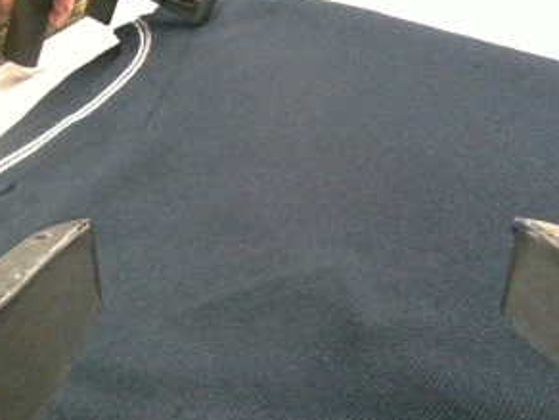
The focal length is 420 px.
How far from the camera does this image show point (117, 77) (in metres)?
0.283

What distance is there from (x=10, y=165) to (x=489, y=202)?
0.828 ft

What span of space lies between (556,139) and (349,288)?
13.1 cm

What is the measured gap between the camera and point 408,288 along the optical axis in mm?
170

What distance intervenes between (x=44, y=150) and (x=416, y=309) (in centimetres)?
22.1

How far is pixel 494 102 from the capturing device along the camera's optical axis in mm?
229

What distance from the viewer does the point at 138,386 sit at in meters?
0.155

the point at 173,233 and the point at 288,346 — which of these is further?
the point at 173,233

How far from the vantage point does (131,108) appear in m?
0.264

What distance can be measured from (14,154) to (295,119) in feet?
0.539

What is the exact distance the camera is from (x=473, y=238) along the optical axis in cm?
18.0

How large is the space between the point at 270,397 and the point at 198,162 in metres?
0.128

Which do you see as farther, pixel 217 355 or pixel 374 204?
pixel 374 204

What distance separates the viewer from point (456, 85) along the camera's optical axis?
24.1cm

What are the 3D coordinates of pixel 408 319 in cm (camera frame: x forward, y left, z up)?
(16.2, -4.9, -4.2)

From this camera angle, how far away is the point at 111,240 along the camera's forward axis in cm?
20.1

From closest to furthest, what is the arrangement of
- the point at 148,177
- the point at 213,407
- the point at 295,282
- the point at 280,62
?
the point at 213,407, the point at 295,282, the point at 148,177, the point at 280,62

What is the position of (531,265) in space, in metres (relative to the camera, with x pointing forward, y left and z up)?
(0.086, -0.051, -0.011)

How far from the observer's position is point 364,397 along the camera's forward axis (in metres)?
0.147

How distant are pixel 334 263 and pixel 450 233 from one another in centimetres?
5.2

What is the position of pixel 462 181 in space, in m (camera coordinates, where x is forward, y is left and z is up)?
(0.199, -0.086, 0.014)

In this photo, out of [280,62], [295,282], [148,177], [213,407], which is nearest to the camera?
[213,407]

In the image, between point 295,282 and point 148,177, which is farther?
point 148,177
